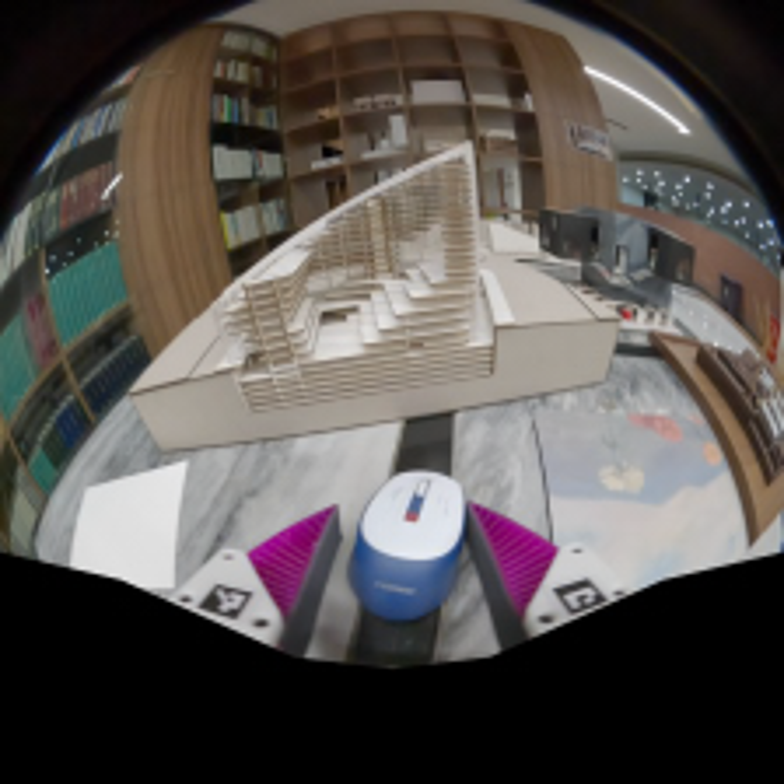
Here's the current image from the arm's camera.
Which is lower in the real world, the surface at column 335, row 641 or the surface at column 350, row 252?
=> The surface at column 335, row 641.
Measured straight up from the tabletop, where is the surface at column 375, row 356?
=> 7.2 cm.
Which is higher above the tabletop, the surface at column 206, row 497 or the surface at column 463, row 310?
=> The surface at column 463, row 310.
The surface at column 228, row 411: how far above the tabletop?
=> 4.1 cm.
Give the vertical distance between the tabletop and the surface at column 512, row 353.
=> 5.7 cm.
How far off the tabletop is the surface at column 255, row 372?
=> 7.5 cm.
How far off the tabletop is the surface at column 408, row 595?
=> 4.8 cm.
